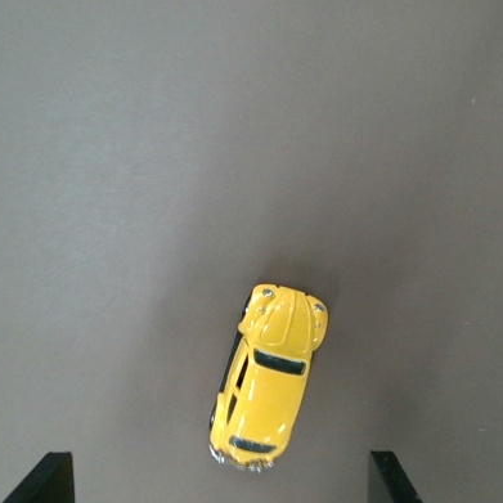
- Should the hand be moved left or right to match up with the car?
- right
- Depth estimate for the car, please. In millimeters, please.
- 272 millimeters
